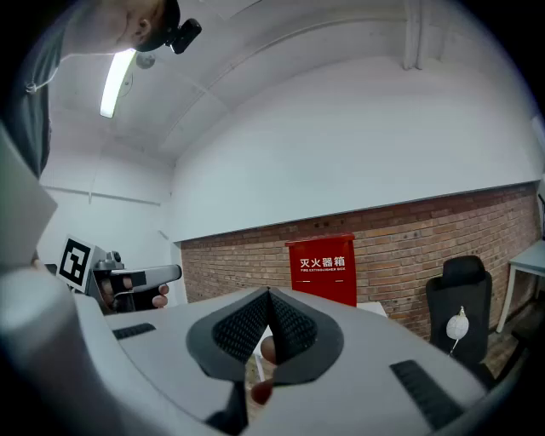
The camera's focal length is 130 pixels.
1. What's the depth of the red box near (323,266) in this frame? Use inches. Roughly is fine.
24in
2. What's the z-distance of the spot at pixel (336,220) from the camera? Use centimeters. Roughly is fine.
92cm
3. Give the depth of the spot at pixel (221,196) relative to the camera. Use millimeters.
1371mm
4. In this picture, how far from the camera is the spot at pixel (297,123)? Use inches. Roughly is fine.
40in
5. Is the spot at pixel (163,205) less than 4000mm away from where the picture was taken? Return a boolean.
true
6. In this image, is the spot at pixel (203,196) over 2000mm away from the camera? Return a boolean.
false
